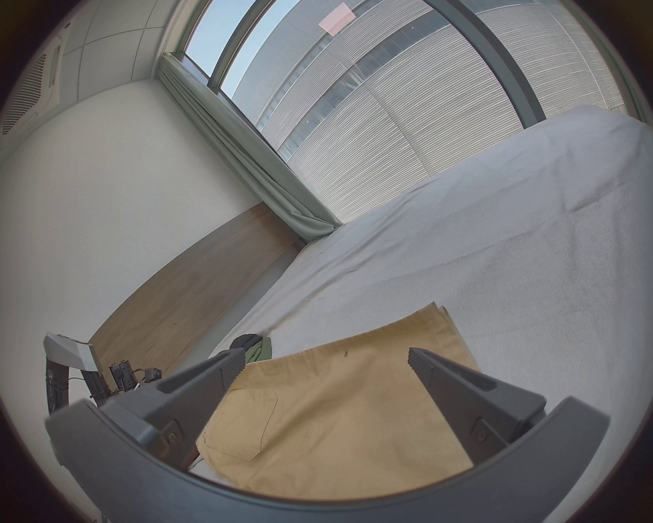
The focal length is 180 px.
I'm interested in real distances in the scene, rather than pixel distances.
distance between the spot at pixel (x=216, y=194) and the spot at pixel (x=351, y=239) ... 38.7 in
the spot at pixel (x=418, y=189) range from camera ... 26.8 in
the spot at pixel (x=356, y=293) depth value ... 14.8 in
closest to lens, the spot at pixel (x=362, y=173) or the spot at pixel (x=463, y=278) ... the spot at pixel (x=463, y=278)
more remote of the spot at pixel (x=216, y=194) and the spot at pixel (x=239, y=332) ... the spot at pixel (x=216, y=194)
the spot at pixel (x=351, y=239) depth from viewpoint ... 28.4 in
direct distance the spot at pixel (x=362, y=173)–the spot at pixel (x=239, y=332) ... 41.6 in
